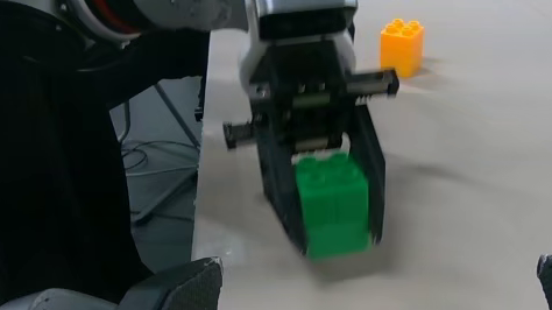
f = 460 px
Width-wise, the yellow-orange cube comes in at 4 cm.
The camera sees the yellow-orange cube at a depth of 39 cm.
